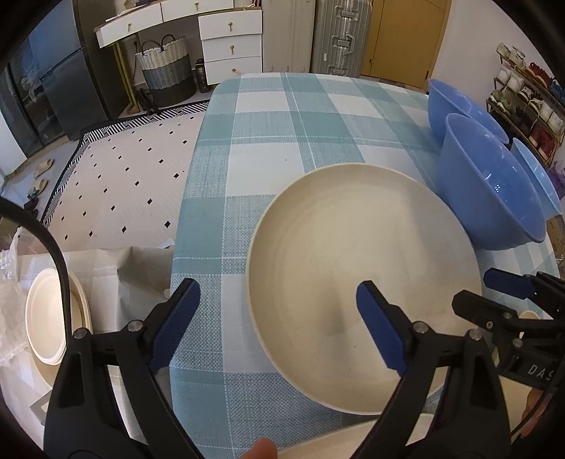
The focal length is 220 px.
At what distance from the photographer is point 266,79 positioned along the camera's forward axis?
38.9cm

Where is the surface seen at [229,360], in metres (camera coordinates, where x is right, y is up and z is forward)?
(-0.036, -0.102, 0.133)

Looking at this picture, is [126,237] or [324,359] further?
[126,237]

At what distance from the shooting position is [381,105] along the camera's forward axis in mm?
355

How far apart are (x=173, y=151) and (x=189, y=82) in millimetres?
778

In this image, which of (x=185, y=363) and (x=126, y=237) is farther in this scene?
(x=126, y=237)

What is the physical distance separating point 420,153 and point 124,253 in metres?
0.507

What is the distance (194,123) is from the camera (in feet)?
3.846

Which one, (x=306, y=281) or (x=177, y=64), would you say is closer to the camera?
(x=306, y=281)

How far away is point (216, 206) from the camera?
0.678 ft

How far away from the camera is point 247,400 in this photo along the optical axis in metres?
0.117

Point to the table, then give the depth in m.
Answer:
[268,141], 0.264 m

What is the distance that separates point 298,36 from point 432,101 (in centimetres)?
126.3

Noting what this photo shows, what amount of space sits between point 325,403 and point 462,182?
21.8 cm

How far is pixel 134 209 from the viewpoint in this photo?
827 millimetres

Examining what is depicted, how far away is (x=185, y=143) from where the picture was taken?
1063 mm

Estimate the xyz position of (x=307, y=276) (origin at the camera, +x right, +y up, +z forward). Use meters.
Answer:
(0.024, -0.044, 0.172)

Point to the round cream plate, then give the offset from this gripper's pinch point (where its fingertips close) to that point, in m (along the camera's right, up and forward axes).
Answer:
[353, 247], offset (0.068, 0.012, 0.056)

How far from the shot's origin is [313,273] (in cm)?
17.3
